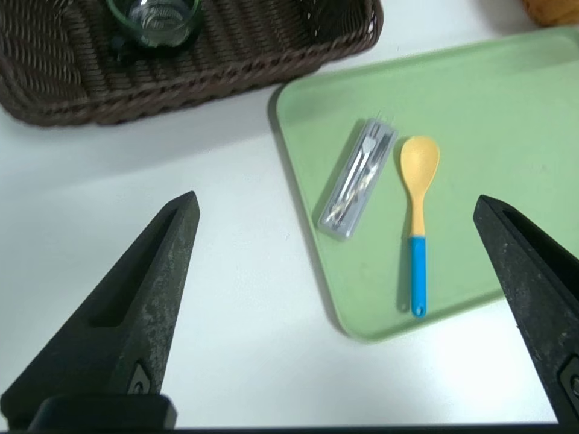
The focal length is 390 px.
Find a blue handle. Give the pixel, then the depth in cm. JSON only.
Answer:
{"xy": [418, 273], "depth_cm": 35.9}

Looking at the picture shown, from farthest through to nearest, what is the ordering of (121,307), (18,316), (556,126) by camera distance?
(556,126), (18,316), (121,307)

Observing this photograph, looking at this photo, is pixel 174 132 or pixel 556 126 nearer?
pixel 174 132

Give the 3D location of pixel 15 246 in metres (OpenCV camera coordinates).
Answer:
(-0.244, 0.026, 0.356)

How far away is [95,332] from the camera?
75 millimetres

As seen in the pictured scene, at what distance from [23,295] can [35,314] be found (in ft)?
0.066

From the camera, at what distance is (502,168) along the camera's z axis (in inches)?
15.91

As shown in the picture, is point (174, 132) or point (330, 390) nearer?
point (330, 390)

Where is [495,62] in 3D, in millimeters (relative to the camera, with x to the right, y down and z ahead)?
(235, -175, 429)

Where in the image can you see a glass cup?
(155, 21)

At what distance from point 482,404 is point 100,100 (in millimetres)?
420

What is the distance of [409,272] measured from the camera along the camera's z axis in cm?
37.6

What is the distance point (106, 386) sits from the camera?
6.4 centimetres

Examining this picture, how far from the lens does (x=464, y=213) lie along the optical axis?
39.1cm

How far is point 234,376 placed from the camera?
0.349 metres

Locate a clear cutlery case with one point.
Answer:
(359,177)

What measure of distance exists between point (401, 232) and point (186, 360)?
234mm

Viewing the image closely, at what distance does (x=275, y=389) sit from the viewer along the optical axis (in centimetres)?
34.9

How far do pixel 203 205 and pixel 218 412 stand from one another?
18.7cm

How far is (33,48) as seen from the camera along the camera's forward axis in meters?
0.323
